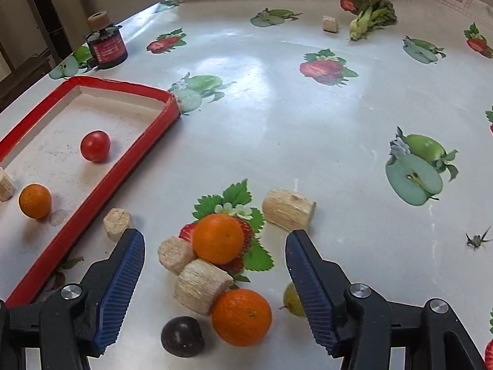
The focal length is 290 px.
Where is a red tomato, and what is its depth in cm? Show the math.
Position in the image: (94, 146)
Endpoints: (91, 161), (98, 130)
Apparent span = √((98 − 91)² + (161 − 130)²) = 32 px
Physical span ≈ 3.2 cm
Distance = focal length × physical span ÷ apparent span = 290 × 3.2 ÷ 32 = 29.0 cm
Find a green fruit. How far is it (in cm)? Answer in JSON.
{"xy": [411, 176], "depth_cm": 21.4}
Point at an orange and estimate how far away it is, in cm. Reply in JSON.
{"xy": [241, 314], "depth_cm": 14.5}
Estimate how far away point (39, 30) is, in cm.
176.6
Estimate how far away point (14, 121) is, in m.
0.378
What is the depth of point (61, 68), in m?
0.444
